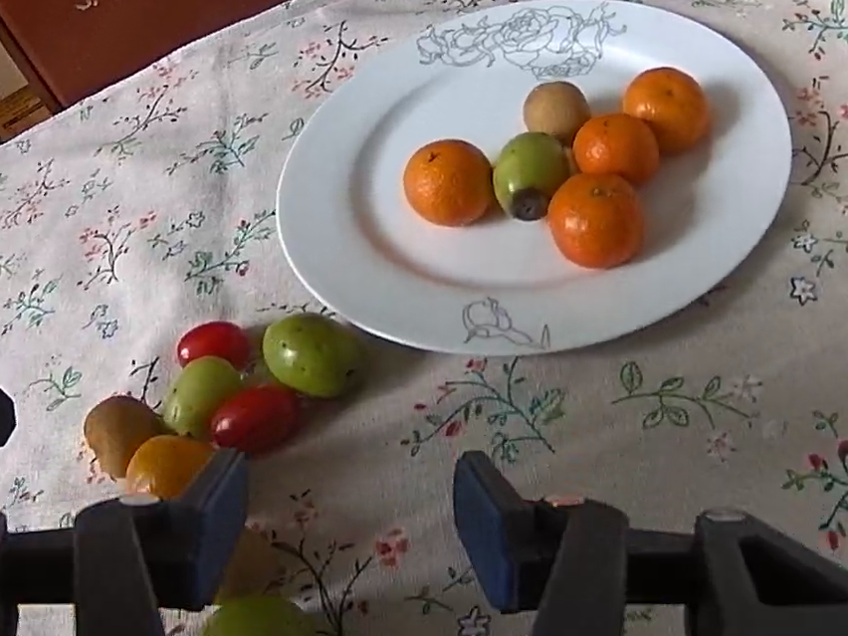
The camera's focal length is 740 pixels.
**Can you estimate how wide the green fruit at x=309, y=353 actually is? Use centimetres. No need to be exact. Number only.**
3

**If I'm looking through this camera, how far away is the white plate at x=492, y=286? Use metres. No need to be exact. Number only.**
0.24

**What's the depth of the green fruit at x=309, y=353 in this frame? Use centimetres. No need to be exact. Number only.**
24

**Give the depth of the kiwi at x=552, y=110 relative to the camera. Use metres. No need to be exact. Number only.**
0.26

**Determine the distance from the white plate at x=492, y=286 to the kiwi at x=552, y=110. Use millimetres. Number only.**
74

